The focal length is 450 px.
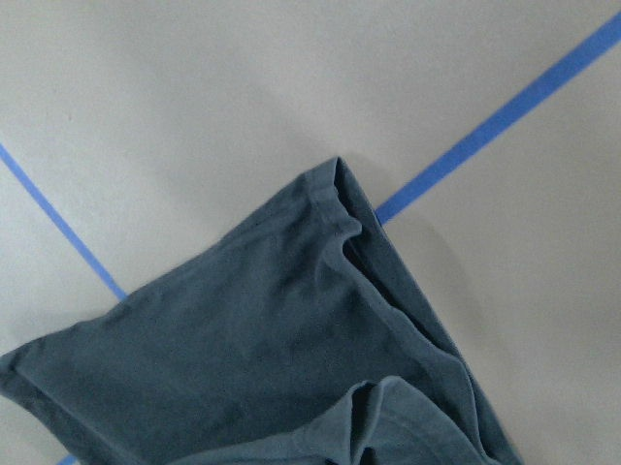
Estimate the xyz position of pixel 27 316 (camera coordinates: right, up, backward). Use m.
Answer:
(-0.251, -0.076, -0.396)

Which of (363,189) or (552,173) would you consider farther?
(363,189)

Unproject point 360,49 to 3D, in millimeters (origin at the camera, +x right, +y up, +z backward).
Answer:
(25, 93, -230)

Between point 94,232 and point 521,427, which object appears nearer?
point 521,427

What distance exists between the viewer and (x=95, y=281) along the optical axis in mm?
350

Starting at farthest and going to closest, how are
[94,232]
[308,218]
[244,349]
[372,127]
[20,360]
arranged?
[20,360], [94,232], [244,349], [308,218], [372,127]

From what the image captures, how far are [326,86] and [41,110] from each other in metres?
0.216

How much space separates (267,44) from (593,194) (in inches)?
7.19

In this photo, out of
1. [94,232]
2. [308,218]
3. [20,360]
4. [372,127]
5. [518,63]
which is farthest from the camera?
[20,360]

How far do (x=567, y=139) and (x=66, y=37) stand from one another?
12.00 inches

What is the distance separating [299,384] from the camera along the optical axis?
0.967 feet

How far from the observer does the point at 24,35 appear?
1.003ft

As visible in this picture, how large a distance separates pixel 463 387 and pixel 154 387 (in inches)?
8.94

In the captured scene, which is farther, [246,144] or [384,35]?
[246,144]

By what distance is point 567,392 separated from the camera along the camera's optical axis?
0.796 ft

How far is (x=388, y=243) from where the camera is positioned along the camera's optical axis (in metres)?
0.250

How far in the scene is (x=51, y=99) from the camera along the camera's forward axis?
1.028 ft

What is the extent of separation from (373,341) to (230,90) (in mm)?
171

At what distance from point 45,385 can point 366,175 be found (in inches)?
12.61

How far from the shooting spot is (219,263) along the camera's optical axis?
29.0cm

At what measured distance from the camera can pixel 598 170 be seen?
20.8 centimetres

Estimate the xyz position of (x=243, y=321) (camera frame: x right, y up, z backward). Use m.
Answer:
(-0.045, -0.059, -0.296)

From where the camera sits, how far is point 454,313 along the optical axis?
9.96 inches
